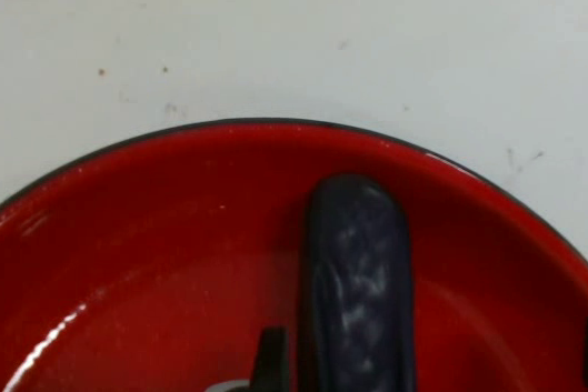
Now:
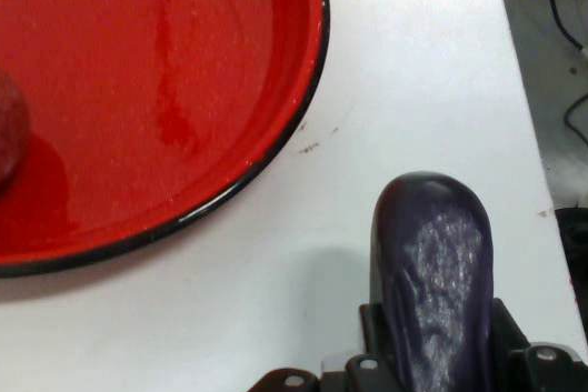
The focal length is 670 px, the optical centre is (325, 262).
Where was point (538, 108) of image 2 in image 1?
out of view
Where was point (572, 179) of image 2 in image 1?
out of view
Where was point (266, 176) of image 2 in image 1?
out of view
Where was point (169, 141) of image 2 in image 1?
out of view
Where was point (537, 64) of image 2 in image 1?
out of view
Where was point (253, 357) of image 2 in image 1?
out of view
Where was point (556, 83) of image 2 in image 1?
out of view
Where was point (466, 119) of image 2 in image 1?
out of view
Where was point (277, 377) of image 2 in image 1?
on the gripper
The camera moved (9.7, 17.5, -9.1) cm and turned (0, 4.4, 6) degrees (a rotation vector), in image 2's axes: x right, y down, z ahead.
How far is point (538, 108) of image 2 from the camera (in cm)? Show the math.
Same point in image 1: out of view, so can't triangulate
Depth by eye ≈ 106.6 cm
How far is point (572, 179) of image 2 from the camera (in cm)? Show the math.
Same point in image 1: out of view, so can't triangulate
Depth by eye ≈ 101.4 cm
